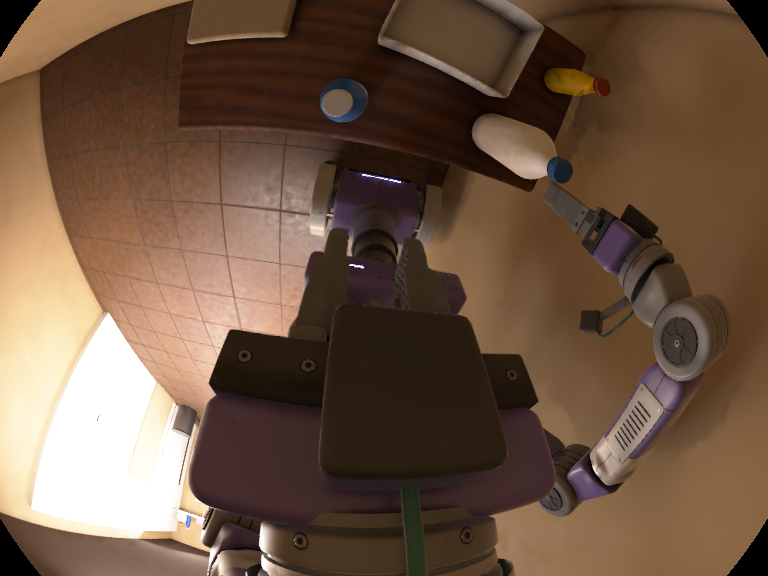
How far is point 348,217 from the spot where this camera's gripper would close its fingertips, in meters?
0.95

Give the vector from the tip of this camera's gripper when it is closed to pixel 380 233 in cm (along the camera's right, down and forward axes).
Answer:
(-0.5, -16.0, 72.4)

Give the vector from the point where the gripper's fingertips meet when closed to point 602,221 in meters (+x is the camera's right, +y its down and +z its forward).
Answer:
(0.230, -0.048, 0.050)

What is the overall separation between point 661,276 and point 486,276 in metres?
0.70

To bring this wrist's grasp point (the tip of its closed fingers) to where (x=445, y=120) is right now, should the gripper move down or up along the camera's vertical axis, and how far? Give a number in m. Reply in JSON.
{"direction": "up", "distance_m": 0.310}

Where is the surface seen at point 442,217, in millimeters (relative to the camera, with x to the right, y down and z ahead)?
(292, -352, 1296)

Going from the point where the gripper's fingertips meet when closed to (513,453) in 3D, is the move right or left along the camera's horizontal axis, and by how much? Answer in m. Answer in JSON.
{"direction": "right", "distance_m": 0.039}

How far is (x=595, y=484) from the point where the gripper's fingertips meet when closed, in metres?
0.37

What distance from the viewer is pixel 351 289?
57.2cm

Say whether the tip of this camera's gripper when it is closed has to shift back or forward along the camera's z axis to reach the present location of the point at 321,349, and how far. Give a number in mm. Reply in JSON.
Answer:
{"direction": "back", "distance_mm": 85}

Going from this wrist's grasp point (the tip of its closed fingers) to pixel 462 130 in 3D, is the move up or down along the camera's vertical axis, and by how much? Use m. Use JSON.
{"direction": "up", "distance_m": 0.298}

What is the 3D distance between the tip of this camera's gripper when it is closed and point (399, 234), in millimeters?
988

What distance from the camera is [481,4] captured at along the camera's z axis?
0.27m

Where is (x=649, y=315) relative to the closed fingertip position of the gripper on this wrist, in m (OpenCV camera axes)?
(0.247, 0.045, 0.002)

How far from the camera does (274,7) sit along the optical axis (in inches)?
10.12

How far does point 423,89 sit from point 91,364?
11.637 feet

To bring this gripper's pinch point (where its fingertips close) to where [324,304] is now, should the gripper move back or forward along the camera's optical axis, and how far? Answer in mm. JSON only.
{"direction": "back", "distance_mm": 60}

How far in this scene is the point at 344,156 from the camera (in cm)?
122.1

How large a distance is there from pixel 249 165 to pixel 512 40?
1308 millimetres

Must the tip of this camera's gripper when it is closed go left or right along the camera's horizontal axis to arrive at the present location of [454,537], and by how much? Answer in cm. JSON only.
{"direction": "right", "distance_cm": 2.0}
